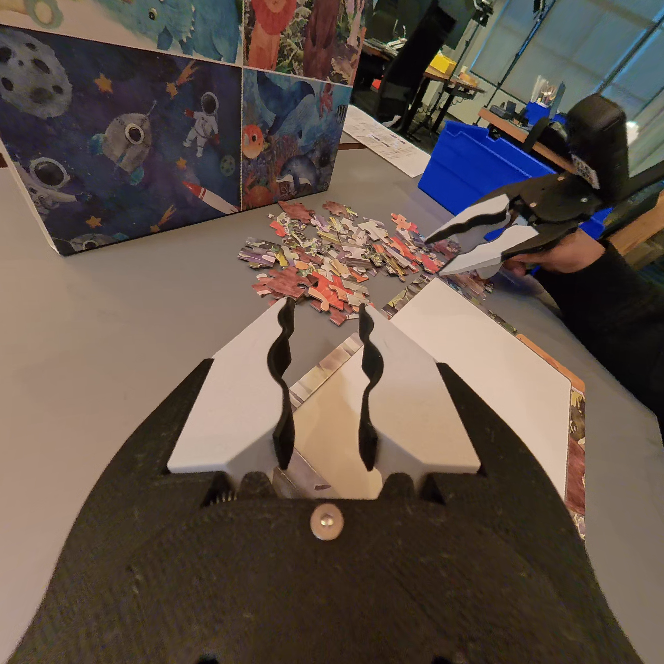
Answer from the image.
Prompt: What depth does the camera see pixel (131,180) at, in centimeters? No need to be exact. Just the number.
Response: 19

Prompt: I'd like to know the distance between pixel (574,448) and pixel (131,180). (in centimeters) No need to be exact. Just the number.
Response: 41

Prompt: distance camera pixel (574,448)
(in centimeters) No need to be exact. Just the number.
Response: 25

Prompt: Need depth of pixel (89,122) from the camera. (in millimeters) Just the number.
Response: 158

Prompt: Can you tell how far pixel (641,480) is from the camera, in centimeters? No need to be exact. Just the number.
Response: 25

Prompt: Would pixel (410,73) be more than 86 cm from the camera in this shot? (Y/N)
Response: Y

